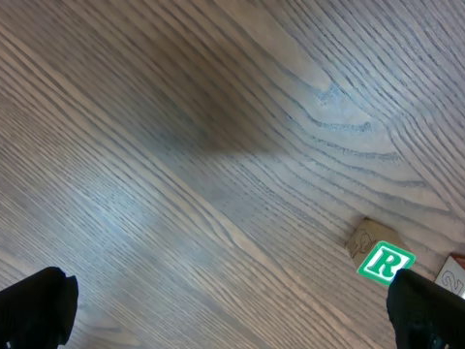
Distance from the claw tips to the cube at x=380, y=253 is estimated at 0.16m.
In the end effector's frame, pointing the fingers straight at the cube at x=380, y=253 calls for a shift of 0.11m to the right and 0.07m down.
